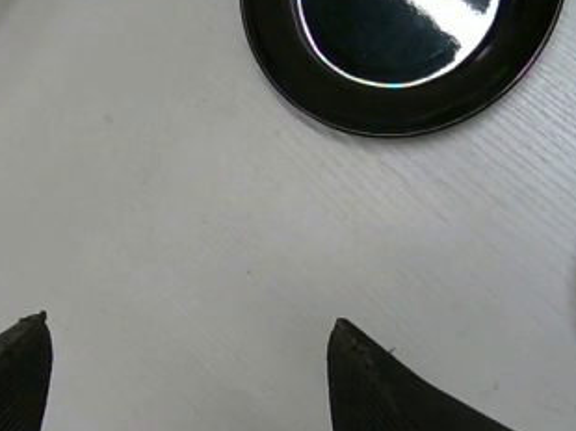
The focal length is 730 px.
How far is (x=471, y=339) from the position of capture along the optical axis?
36.2 cm

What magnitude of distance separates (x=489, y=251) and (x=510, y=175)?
3.7cm

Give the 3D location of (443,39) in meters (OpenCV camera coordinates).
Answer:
(0.073, -0.083, 0.360)

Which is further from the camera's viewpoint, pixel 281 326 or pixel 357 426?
pixel 281 326

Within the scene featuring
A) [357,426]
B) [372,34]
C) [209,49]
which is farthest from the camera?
[209,49]

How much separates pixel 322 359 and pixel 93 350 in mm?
132

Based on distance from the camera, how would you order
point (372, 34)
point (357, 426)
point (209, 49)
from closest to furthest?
point (357, 426) < point (372, 34) < point (209, 49)

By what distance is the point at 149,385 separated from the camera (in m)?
0.399

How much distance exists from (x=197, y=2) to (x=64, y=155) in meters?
0.114

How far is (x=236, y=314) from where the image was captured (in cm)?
38.8

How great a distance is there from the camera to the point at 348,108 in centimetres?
36.4

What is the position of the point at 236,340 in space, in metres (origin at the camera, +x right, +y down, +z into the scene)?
(-0.028, 0.068, 0.388)

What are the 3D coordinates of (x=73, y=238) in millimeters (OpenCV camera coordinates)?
(-124, 13, 410)

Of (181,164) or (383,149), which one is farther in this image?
(181,164)

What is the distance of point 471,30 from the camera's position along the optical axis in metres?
0.357

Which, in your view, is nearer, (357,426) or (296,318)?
(357,426)

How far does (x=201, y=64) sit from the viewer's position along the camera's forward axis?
1.290 feet

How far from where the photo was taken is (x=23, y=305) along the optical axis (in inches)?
16.44

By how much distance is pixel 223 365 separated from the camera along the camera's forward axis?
390 millimetres

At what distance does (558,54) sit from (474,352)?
145mm

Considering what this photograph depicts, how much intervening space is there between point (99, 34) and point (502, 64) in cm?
21.5

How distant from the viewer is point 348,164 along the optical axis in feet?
1.233

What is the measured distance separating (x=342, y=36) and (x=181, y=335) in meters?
0.179
